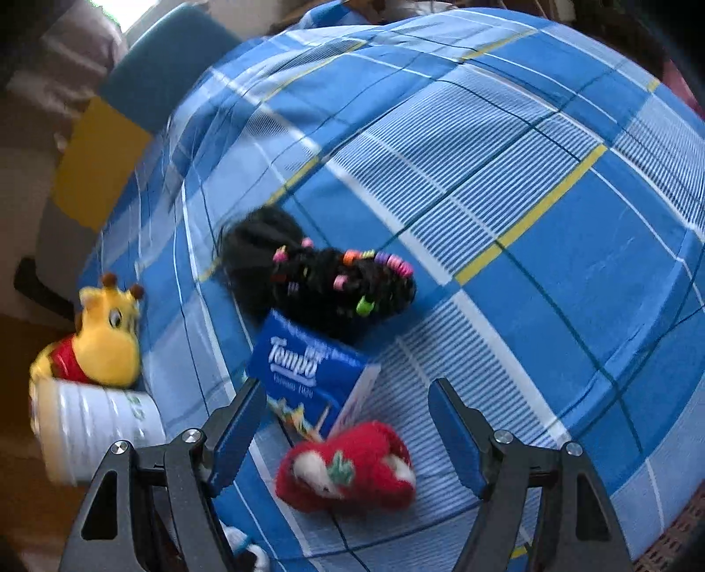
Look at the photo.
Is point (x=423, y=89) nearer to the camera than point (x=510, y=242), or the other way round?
point (x=510, y=242)

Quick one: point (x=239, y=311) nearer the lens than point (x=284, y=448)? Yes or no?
no

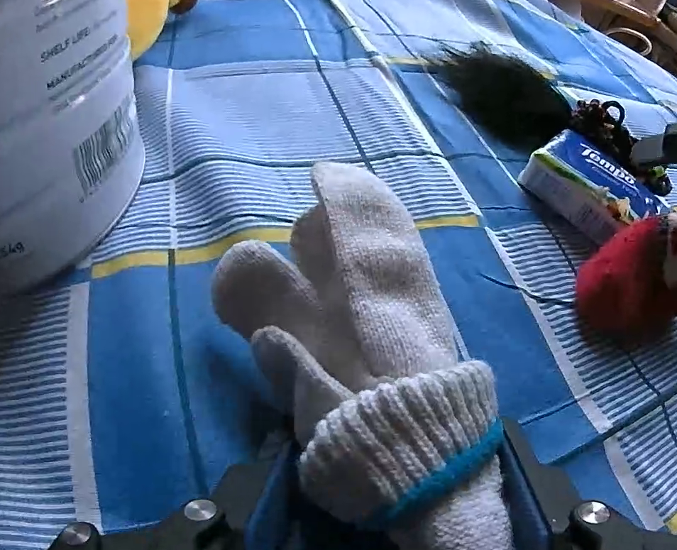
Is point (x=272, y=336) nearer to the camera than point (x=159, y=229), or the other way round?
point (x=272, y=336)

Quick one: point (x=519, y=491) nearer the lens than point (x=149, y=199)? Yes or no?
yes

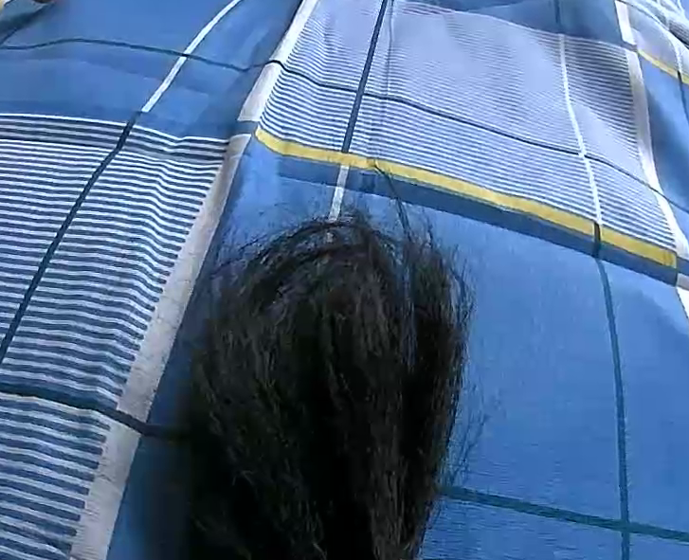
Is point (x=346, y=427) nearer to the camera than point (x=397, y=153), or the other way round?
point (x=346, y=427)

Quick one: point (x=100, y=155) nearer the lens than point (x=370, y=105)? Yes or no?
yes

